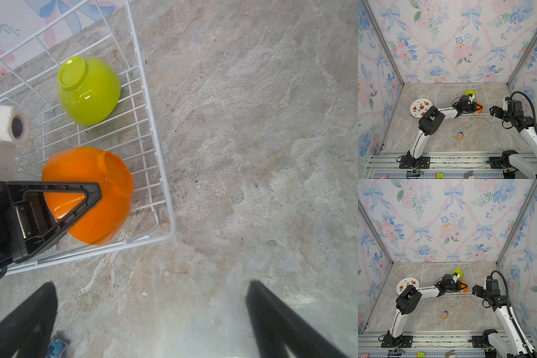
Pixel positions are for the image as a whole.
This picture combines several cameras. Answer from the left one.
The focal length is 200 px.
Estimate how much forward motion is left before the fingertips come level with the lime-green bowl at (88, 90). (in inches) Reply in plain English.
The lime-green bowl at (88, 90): 10.8 inches.
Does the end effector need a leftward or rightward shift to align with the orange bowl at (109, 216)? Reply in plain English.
Confirmed: left.
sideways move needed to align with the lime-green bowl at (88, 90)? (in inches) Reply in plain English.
3.7 inches left, approximately.
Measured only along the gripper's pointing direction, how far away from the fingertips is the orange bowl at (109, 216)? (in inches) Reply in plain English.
4.5 inches along the approach axis.
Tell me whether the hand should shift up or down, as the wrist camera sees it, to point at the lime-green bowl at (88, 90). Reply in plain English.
Up in the wrist-cam view.
